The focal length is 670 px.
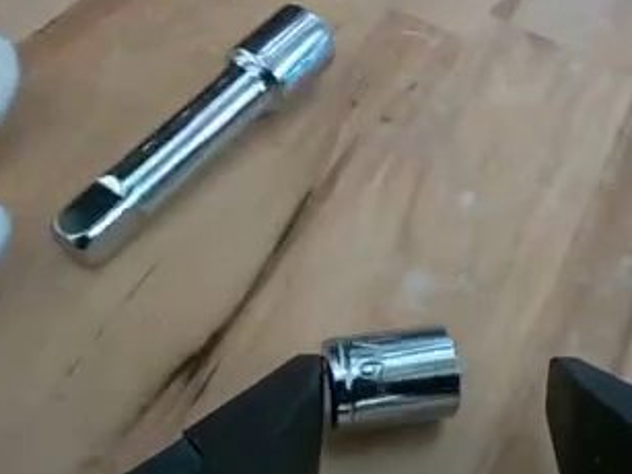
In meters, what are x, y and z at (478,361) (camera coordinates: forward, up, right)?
(0.121, -0.023, 0.030)

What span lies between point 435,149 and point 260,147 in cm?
3.9

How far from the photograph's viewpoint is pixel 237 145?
14.8cm

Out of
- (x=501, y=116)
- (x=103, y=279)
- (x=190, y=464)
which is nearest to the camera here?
(x=190, y=464)

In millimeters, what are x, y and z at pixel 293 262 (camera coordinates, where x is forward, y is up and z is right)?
(131, -5, -4)

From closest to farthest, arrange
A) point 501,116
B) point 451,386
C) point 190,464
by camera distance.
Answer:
point 190,464, point 451,386, point 501,116

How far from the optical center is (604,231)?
0.14 meters

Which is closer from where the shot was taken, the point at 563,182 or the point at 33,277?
the point at 33,277

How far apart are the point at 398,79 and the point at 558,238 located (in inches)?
2.19

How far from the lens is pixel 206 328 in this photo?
0.401 feet

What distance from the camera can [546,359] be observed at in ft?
0.40

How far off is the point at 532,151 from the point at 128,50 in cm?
9.8

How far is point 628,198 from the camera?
0.14 meters

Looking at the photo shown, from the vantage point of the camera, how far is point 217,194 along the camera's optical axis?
0.14 meters

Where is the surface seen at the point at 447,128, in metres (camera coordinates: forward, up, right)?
(0.154, 0.025, 0.031)

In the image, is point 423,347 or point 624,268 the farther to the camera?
point 624,268

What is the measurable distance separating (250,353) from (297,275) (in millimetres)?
19

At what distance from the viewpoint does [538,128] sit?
15.6 centimetres

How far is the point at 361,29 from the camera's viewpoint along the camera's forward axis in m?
0.17

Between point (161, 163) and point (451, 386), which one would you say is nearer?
point (451, 386)

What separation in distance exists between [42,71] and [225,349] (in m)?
0.08

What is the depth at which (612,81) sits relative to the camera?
16.7 cm

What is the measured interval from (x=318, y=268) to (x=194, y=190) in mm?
31
